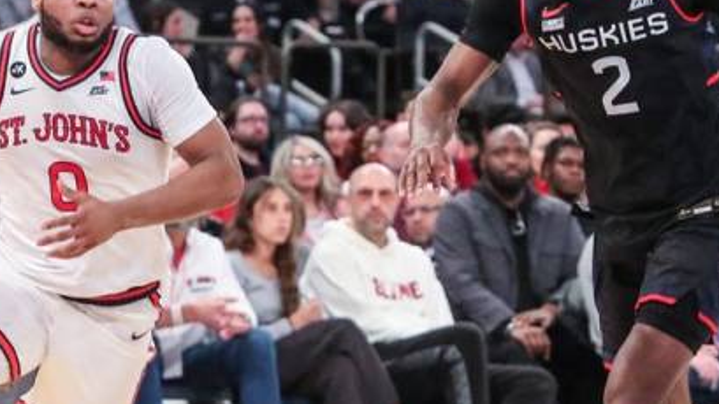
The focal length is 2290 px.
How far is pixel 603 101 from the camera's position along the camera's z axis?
260 inches

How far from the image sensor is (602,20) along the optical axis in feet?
21.5

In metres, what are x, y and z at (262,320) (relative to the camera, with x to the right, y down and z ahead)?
(-0.48, 0.59, 11.28)

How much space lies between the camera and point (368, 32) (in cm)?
1662

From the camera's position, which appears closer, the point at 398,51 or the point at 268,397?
the point at 268,397

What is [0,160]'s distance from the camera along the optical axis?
7054 mm

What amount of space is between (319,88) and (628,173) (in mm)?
9880

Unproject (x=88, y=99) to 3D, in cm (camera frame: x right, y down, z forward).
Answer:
(-82, -31, 691)

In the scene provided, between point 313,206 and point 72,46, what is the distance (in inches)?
213

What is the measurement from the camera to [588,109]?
6.66 meters

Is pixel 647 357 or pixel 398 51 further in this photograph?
pixel 398 51

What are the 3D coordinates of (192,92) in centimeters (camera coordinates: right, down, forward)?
(-51, -33, 694)

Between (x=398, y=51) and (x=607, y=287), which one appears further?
(x=398, y=51)

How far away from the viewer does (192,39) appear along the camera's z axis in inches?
555

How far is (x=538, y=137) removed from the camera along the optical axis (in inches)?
535

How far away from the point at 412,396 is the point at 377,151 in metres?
2.08

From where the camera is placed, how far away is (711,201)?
21.7 ft

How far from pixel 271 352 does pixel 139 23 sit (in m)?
5.50

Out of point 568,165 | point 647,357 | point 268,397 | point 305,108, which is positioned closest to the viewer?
point 647,357

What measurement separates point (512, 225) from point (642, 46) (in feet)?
17.9

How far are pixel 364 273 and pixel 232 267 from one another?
2.17 feet

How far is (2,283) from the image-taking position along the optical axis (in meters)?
6.86

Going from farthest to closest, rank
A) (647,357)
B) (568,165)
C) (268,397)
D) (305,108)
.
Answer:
(305,108) → (568,165) → (268,397) → (647,357)
